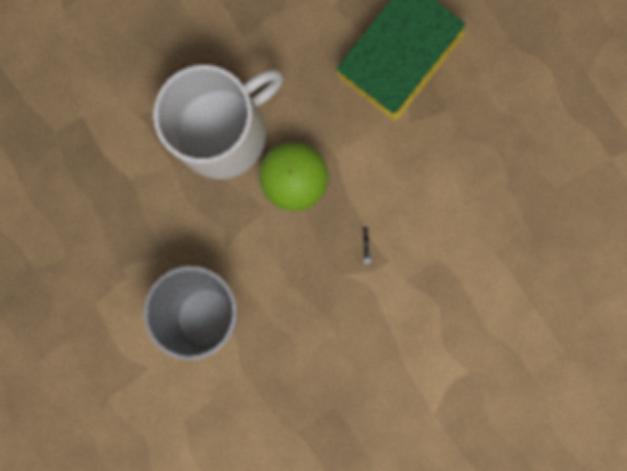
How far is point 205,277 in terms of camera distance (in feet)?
4.044

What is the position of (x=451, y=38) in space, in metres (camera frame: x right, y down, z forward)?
(0.131, -0.187, 1.265)

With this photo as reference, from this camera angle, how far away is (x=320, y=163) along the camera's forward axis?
125.2 centimetres

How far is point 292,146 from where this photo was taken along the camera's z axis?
1.253 metres

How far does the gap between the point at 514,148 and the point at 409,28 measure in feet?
0.502

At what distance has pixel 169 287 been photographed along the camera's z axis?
48.73 inches

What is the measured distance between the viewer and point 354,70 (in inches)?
50.04

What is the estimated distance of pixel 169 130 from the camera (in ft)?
4.177

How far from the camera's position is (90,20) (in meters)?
1.338

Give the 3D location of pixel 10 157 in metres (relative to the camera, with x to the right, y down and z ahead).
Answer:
(-0.299, -0.076, 1.331)

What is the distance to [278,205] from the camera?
1260mm

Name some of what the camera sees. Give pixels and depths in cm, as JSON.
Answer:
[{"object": "sponge", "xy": [401, 50], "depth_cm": 126.9}, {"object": "mug", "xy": [213, 120], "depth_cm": 131.1}, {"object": "cup", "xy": [189, 313], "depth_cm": 129.3}]

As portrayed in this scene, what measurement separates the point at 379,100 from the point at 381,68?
31 millimetres
